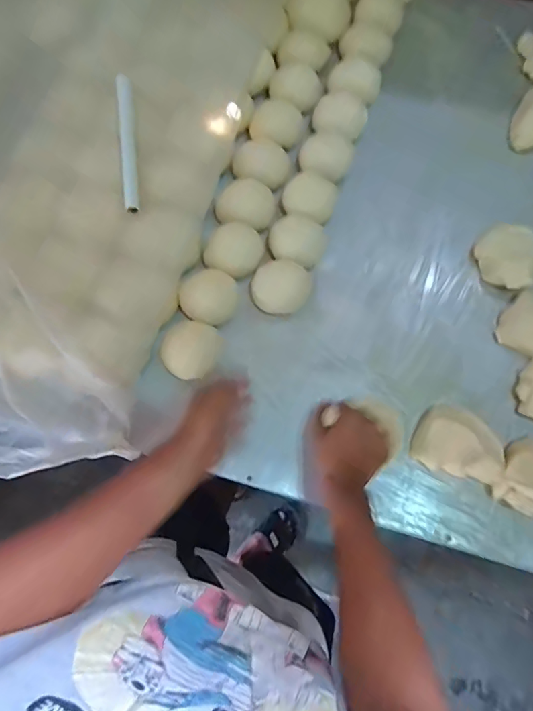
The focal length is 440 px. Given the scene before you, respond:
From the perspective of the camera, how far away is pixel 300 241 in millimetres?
688

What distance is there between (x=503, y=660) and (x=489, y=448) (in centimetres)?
103.8

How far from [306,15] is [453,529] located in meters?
0.91

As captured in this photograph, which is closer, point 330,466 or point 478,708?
point 330,466

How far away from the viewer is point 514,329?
0.67 m

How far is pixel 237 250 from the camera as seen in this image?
701 millimetres

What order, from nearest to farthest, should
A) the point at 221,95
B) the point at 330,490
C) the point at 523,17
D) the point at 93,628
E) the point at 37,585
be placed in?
the point at 93,628 → the point at 37,585 → the point at 330,490 → the point at 221,95 → the point at 523,17

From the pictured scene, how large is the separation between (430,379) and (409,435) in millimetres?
93

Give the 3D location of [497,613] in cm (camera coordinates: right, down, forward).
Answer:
(64.3, 71.3, 126.6)

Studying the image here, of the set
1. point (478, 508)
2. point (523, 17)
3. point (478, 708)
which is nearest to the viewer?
point (478, 508)

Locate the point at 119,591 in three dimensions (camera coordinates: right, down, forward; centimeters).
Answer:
(-13.0, 20.8, 40.0)

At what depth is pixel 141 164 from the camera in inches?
26.19

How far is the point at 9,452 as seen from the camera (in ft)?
2.09

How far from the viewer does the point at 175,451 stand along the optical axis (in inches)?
17.56

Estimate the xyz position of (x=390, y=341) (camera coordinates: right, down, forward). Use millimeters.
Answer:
(191, -22, 680)

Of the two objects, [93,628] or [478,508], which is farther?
[478,508]

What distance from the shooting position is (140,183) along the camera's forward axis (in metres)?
0.67

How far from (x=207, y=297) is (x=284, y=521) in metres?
0.93

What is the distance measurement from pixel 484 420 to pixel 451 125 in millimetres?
507

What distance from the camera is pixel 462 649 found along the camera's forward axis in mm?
1240

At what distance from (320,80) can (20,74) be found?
0.51 metres

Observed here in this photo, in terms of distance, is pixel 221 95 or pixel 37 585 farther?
pixel 221 95

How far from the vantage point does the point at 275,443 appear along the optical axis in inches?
25.38
